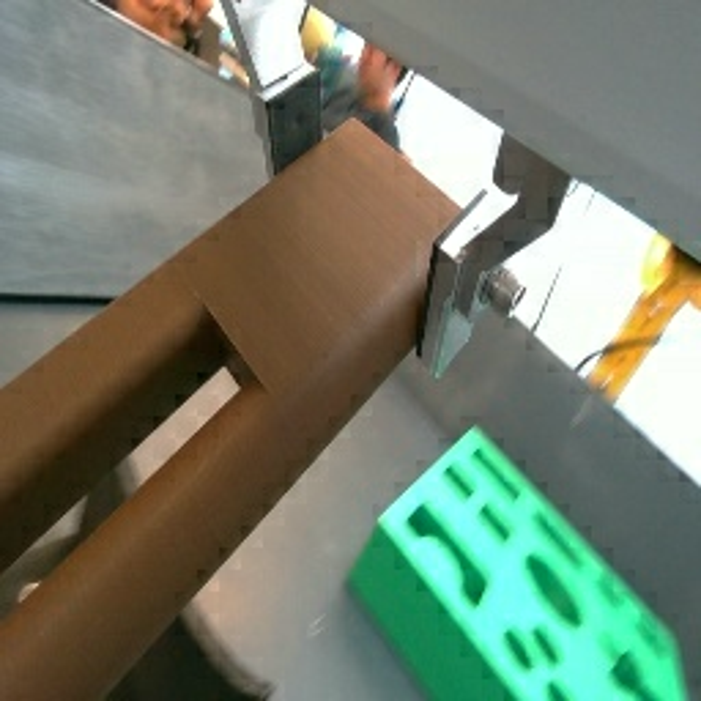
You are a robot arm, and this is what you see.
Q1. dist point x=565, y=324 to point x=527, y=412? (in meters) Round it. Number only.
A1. 0.68

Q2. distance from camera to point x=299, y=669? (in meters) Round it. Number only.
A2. 0.24

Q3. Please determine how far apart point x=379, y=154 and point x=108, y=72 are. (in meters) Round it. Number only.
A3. 0.37

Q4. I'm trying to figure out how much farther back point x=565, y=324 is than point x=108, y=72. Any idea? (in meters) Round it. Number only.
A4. 0.69

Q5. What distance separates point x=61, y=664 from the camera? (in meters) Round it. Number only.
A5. 0.08

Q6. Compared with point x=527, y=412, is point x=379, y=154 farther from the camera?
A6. No

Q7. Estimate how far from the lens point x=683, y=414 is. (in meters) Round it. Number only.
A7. 1.22

